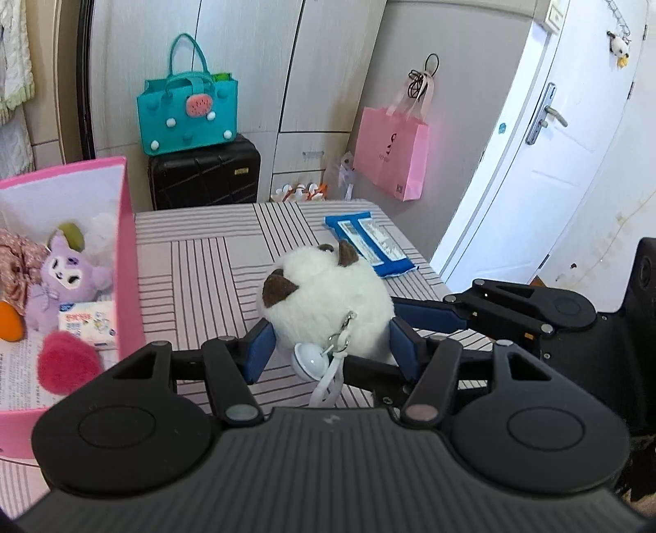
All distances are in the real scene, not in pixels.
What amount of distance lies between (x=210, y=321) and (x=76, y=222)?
0.225 metres

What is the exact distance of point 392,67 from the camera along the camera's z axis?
1.000 meters

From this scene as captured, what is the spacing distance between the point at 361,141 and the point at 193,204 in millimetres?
639

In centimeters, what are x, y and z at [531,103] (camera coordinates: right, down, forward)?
(57.3, -42.7, 65.8)

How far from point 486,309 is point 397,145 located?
89.4 centimetres

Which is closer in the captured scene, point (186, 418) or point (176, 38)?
point (186, 418)

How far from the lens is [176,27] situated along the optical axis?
0.653m

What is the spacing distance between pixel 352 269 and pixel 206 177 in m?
0.812

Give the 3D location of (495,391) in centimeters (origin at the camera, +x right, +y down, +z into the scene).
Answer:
(4.0, 3.4, 6.1)

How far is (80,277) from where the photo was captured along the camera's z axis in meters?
0.227

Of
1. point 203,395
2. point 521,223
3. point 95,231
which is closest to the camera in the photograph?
point 203,395

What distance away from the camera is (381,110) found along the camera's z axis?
100.4 cm

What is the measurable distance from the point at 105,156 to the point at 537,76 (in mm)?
1363

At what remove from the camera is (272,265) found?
0.369 m

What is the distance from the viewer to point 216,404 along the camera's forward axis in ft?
0.201

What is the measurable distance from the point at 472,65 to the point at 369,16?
500 mm

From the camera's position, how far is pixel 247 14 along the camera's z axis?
73.6 centimetres

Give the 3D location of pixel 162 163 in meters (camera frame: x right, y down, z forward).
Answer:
(-0.479, -0.255, 0.757)

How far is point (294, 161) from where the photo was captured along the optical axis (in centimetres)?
124.7

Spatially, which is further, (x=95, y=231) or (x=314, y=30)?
(x=314, y=30)

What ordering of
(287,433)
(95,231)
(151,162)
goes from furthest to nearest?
(151,162)
(95,231)
(287,433)

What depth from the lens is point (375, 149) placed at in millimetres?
1044

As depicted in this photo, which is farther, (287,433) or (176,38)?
(176,38)
